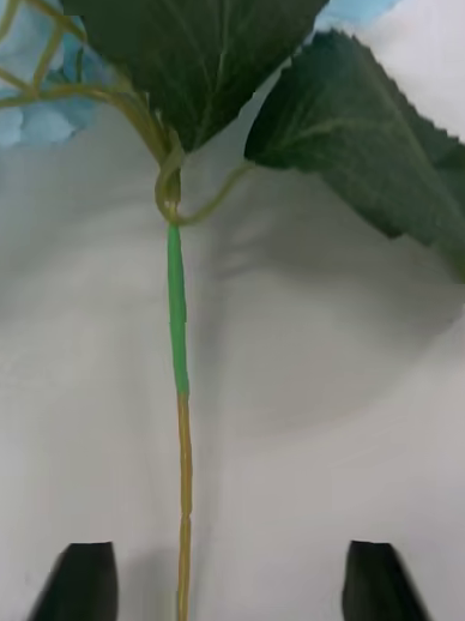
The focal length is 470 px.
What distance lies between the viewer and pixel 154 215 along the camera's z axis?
0.468 feet

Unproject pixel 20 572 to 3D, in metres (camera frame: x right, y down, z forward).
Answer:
(-0.053, 0.065, 0.114)

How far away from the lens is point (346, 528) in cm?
12.9

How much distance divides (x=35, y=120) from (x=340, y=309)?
0.108 metres

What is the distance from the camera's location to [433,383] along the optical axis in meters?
0.143

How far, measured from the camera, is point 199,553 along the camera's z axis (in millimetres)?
121

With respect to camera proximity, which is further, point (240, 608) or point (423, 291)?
point (423, 291)

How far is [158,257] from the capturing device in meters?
0.140

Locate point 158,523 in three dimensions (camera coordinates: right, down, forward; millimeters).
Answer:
(-19, 56, 122)

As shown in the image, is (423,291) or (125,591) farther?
(423,291)

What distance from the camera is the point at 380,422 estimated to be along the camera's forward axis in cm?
13.7

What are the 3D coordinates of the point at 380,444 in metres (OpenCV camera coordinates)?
(0.043, 0.039, 0.136)

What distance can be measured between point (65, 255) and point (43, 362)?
0.102ft

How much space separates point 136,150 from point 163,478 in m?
0.098

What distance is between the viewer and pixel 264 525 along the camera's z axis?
12.6cm

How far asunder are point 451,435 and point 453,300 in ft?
0.141

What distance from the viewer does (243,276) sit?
14.2 cm

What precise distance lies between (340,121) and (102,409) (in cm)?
9.5

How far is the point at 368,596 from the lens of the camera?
8.4cm

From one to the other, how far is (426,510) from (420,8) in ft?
0.585
